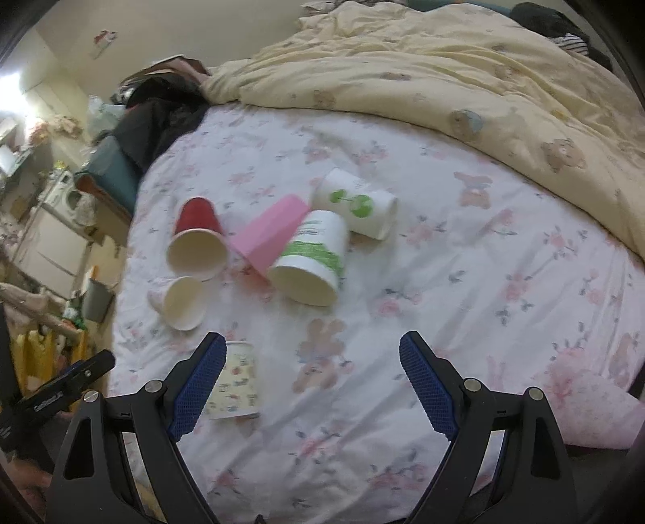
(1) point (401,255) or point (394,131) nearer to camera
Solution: Point (401,255).
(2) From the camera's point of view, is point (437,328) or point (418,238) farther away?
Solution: Point (418,238).
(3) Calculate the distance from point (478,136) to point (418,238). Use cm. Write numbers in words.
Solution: Eighteen centimetres.
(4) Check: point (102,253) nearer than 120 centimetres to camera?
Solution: No.
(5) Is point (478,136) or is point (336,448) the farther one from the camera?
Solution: Point (478,136).
